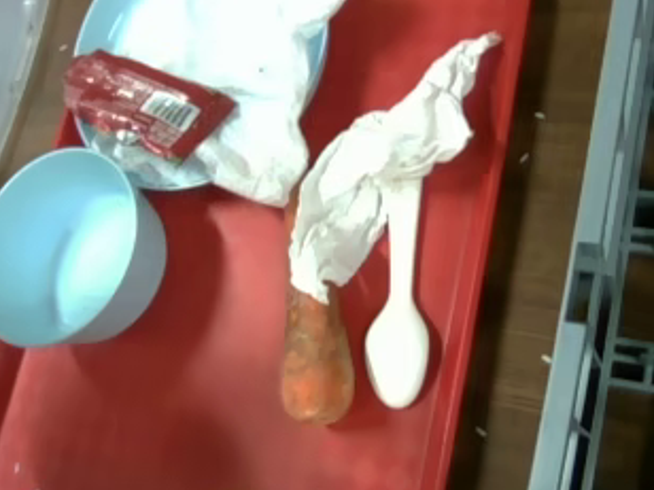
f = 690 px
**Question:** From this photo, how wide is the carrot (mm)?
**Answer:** Approximately 32 millimeters.

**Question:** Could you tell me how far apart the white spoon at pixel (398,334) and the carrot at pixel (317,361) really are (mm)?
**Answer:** Approximately 45 millimeters.

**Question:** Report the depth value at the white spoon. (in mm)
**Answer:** Approximately 350 millimeters.

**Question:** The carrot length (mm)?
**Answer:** Approximately 58 millimeters.

